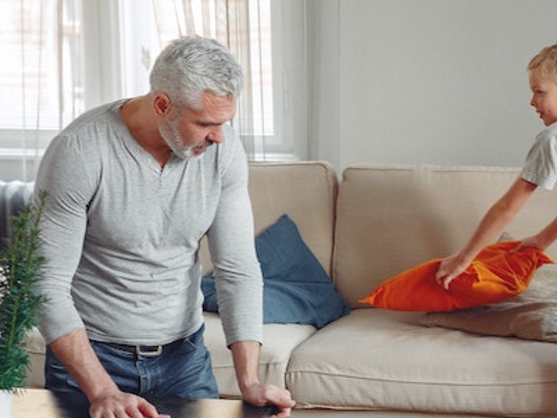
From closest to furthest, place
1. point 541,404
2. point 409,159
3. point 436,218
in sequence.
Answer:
point 541,404 → point 436,218 → point 409,159

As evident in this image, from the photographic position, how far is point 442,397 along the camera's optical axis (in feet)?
10.7

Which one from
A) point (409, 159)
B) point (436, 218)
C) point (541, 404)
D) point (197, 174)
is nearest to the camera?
point (197, 174)

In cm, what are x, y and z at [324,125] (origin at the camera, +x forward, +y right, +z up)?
(458, 18, 32)

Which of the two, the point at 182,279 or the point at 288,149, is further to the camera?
the point at 288,149

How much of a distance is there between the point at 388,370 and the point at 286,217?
33.2 inches

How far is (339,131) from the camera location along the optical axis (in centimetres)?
461

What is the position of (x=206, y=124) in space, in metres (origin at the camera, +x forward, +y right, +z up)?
(2.22, -0.13, 0.16)

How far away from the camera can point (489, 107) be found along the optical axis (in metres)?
4.45

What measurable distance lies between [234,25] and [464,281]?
1550mm

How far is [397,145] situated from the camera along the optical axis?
4575 millimetres

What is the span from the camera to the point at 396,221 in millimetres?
3900

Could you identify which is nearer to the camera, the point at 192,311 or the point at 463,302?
the point at 192,311

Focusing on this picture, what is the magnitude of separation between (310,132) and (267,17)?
1.53 ft

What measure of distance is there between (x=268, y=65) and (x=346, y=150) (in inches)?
17.4

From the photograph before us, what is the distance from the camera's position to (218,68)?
2.20 meters

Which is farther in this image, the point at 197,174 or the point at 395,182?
the point at 395,182

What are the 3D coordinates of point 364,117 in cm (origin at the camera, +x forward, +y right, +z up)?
(458, 33, 35)

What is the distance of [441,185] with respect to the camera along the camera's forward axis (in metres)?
3.89

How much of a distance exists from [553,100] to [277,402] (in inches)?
53.6

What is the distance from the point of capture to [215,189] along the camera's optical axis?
94.5 inches

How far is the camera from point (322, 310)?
376cm

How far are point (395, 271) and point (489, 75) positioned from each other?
3.24ft
